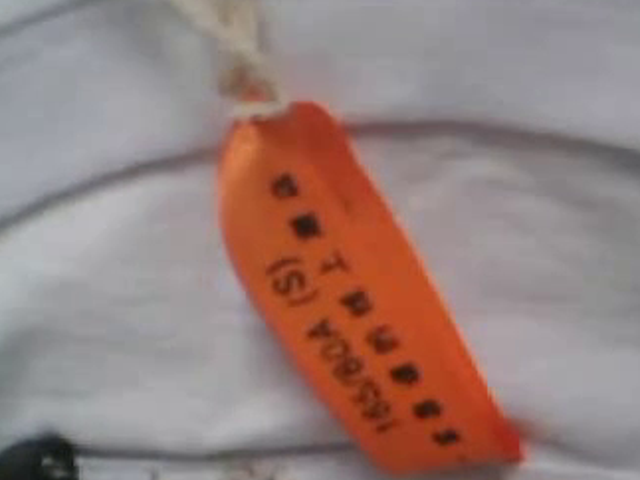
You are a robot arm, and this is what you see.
### How broad is the orange neck tag at x=329, y=270, in mm? No need to be exact. Use a full sentence.
The span of the orange neck tag at x=329, y=270 from edge to edge is 17 mm.

